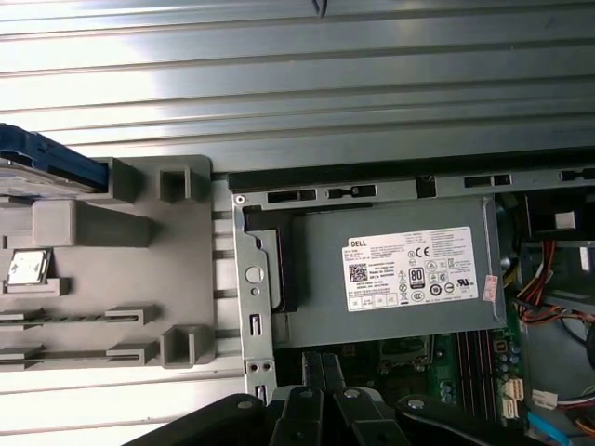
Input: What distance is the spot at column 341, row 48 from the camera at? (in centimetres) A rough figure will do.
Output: 38 centimetres
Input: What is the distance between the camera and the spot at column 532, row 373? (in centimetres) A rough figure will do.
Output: 36 centimetres
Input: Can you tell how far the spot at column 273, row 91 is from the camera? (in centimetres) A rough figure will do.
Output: 38 centimetres
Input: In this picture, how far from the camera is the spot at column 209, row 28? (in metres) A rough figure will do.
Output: 0.38 metres
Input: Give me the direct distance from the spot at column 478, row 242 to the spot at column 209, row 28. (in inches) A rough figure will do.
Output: 13 inches
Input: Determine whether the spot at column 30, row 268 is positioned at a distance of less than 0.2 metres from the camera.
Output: nope
